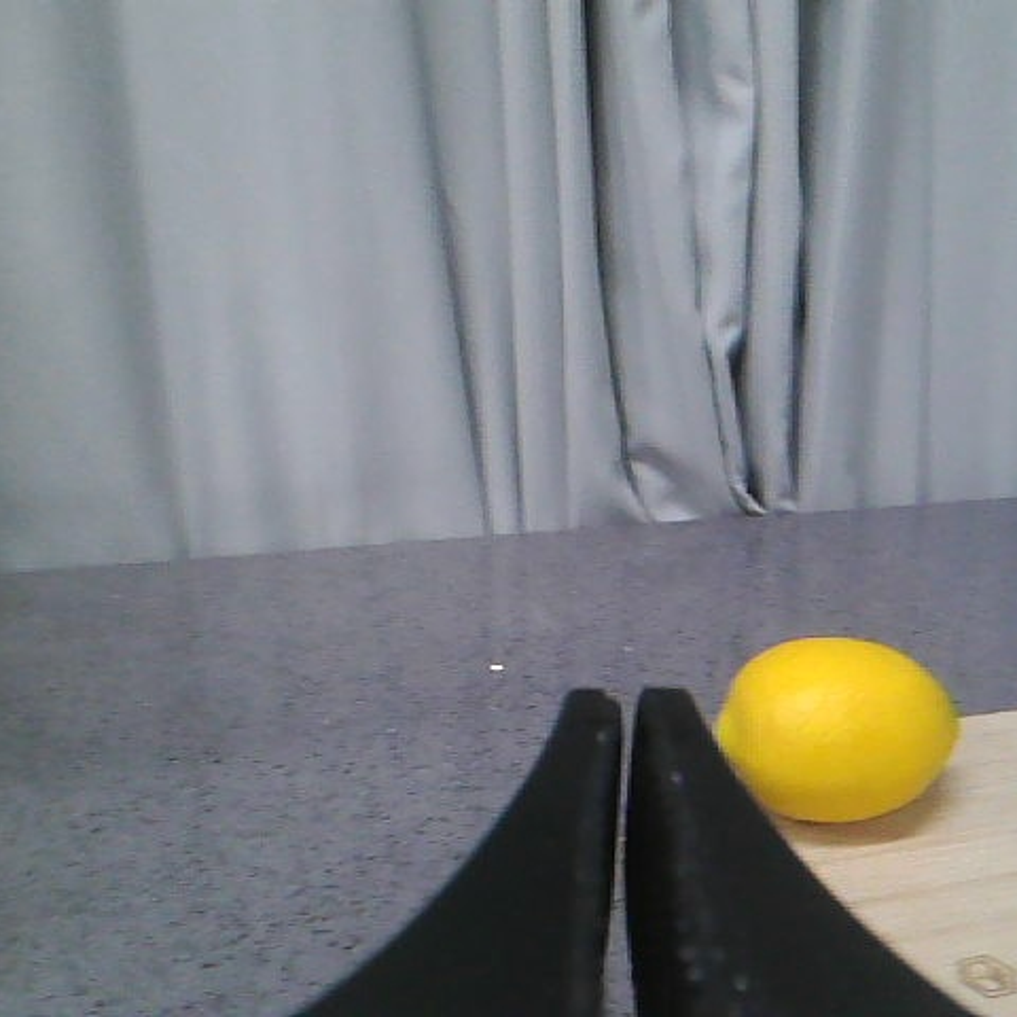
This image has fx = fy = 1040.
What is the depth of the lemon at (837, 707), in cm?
35.4
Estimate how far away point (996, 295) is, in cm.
79.5
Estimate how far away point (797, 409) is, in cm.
77.1
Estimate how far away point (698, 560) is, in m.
0.688
